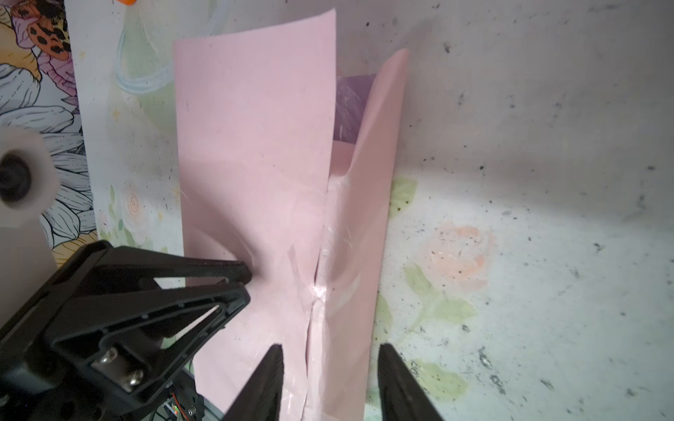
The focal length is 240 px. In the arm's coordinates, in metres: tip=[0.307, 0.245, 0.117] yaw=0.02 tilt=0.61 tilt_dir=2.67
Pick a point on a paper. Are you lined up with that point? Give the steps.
Paper: at (265, 211)
Spot straight below the gripper: (398, 268)
Offset right in the picture ≈ -0.059 m
Offset up in the picture ≈ 0.047 m
Picture right, in the arm's axes = (cos(yaw), sin(yaw)) = (cos(0.02), sin(0.02)) = (1.000, 0.020)
Picture up, in the arm's axes = (-sin(yaw), cos(yaw)) = (-0.020, 1.000)
Move = offset right × picture right + offset up × picture up = -0.059 × (1.000, 0.020) + 0.047 × (-0.020, 1.000) = (-0.060, 0.046) m
Goal = tip + move = (0.307, 0.245) + (-0.060, 0.046) = (0.247, 0.291) m
Length of the move = √((-0.060)² + 0.046²) = 0.076 m
Lined up (within 0.02 m)? 0.076 ≥ 0.02, so no
